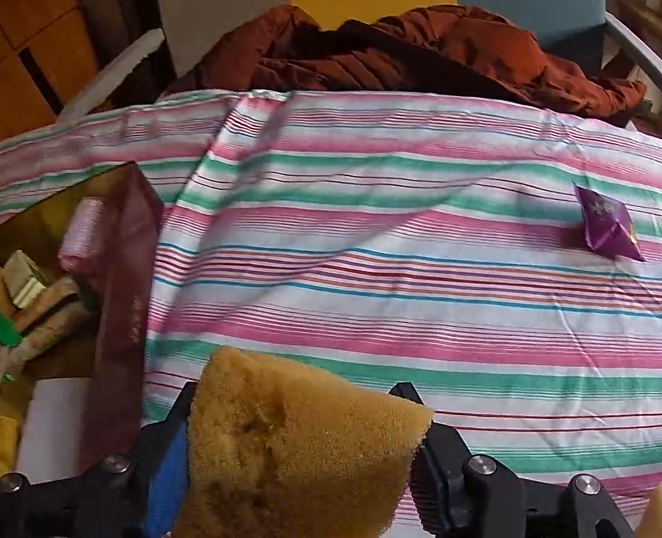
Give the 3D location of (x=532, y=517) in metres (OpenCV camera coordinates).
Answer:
(0.046, 0.053, 0.062)

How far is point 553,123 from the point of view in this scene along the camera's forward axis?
0.320 meters

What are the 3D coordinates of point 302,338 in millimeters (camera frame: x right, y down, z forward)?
(-17, 41, 223)

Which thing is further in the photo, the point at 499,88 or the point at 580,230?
the point at 499,88

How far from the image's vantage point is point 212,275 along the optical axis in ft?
0.850

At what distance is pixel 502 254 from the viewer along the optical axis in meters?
0.243

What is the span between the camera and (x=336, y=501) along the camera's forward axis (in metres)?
0.081

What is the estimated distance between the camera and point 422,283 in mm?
236

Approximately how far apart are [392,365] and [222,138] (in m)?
0.277

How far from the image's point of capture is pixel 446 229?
0.849 ft

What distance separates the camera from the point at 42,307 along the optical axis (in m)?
0.240

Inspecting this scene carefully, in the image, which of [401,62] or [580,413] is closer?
[580,413]

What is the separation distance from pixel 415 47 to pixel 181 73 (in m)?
0.787

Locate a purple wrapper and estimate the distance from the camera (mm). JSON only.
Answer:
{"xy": [605, 225], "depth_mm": 216}

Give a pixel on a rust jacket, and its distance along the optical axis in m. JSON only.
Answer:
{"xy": [423, 49], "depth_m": 0.410}

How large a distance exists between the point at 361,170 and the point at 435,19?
0.312m

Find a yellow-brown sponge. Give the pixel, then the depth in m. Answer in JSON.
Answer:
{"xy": [293, 482], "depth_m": 0.083}

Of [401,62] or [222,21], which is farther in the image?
[222,21]

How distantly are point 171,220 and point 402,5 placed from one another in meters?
0.739

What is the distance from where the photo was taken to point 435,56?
0.404m
